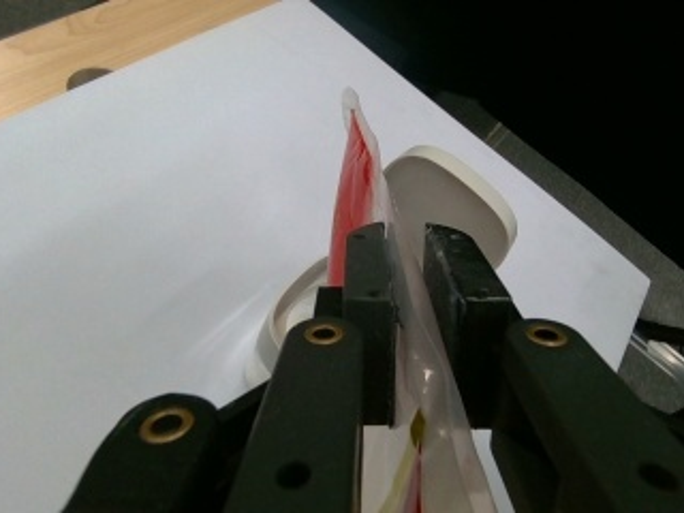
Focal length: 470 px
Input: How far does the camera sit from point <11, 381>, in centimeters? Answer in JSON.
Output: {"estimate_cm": 27.6}
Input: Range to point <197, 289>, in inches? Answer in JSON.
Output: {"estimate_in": 13.2}
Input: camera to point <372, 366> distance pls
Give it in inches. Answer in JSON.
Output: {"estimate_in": 3.2}
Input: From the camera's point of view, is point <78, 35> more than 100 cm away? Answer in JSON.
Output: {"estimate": false}
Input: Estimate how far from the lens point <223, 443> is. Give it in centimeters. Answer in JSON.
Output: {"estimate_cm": 6.3}
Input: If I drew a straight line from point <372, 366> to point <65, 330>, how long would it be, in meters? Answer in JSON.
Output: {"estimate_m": 0.282}
